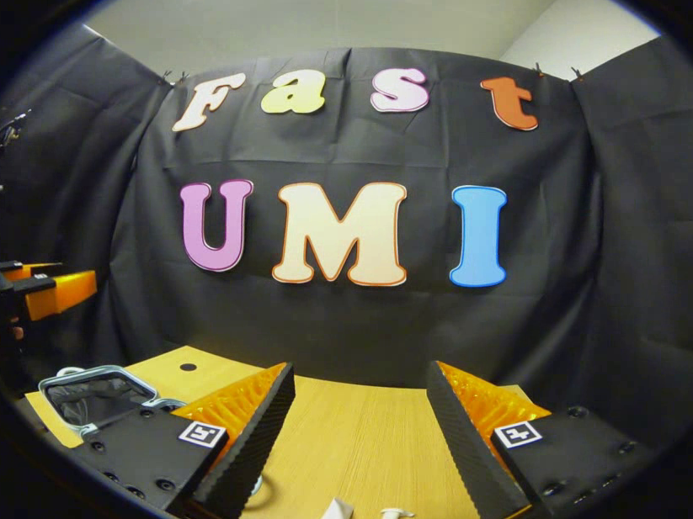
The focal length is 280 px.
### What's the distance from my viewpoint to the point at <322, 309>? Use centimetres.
The point at <322, 309> sits about 73 cm away.

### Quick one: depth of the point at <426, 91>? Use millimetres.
Estimated at 715 mm.

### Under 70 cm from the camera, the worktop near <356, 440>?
yes

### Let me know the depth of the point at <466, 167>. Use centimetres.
Its depth is about 68 cm.

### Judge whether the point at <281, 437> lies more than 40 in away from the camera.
no

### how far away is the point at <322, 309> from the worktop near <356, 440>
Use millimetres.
Looks like 405 mm.

